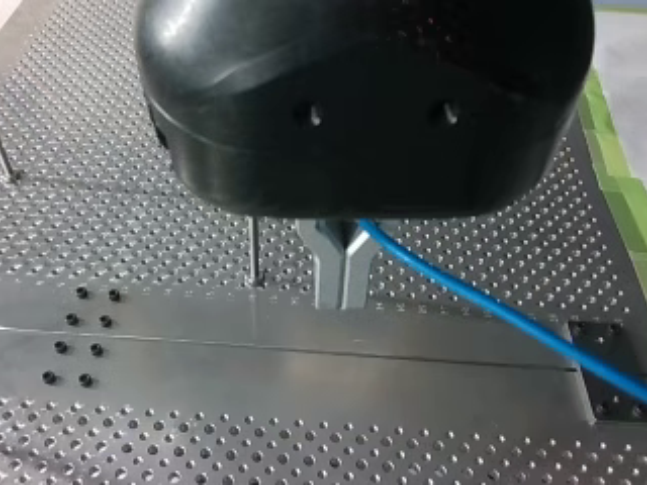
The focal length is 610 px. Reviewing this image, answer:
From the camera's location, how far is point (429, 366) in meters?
0.54

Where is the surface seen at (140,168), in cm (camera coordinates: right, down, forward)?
(-20.7, -8.4, 68.9)

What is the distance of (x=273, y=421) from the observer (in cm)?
49.0

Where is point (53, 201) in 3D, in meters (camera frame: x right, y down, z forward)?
(-0.288, -0.044, 0.645)

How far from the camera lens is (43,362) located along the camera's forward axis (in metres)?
0.51

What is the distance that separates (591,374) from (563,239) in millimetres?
166

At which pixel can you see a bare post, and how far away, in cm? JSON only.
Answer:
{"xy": [255, 253], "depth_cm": 56.5}

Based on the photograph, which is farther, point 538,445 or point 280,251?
point 280,251

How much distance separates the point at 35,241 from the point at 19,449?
22.4 centimetres

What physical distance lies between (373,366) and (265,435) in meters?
0.11

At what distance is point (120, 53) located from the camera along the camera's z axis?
85.2 cm

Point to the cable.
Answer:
(516, 318)

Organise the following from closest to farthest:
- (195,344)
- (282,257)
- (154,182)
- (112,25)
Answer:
(195,344), (282,257), (154,182), (112,25)

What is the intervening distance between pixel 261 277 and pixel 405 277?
0.459ft

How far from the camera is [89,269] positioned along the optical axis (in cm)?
58.4

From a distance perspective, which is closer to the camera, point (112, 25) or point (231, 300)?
point (231, 300)

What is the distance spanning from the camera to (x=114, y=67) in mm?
827

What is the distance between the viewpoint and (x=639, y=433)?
1.668 ft

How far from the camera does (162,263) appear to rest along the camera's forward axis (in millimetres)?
596
